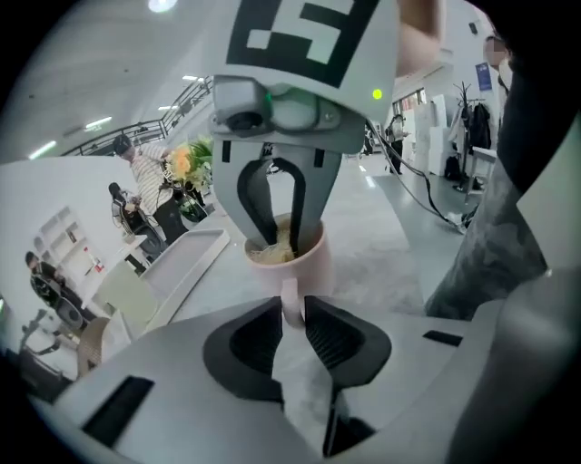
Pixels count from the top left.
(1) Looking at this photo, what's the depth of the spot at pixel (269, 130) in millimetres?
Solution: 91
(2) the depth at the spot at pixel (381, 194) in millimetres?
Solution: 334
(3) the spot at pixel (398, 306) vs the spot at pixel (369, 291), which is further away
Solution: spot at pixel (369, 291)
